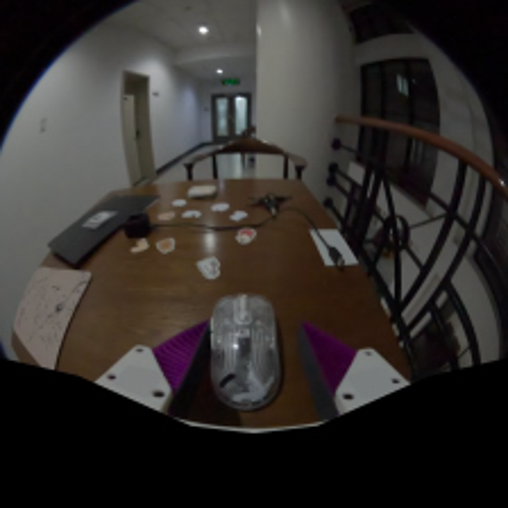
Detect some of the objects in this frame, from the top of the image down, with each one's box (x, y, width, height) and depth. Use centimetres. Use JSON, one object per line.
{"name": "wooden chair", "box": [184, 136, 122, 45], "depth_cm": 113.2}
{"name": "sticker", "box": [229, 211, 18, 11], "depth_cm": 40.3}
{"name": "black power adapter", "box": [125, 213, 27, 25], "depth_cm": 33.3}
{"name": "white paper", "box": [311, 229, 47, 36], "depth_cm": 34.1}
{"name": "sticker", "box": [236, 229, 20, 16], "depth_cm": 34.3}
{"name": "sticker", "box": [156, 238, 19, 16], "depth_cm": 32.0}
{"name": "sticker", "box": [132, 238, 18, 16], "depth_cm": 31.9}
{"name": "sticker", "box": [197, 256, 23, 23], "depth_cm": 27.8}

